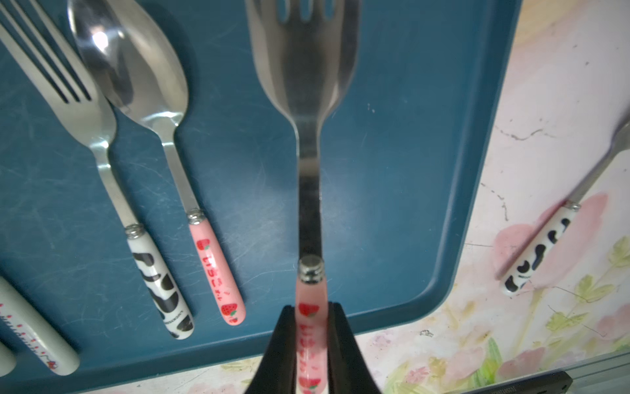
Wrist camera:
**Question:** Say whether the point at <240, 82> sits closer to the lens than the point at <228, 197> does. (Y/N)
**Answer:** Y

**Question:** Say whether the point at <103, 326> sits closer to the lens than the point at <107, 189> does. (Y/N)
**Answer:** N

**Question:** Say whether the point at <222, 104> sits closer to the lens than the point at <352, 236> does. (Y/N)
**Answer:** Y

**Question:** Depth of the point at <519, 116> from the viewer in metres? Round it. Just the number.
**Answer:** 0.13

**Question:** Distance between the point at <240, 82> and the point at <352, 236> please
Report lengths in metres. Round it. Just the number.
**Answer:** 0.11

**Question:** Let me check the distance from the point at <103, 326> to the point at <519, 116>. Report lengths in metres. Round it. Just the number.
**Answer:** 0.30

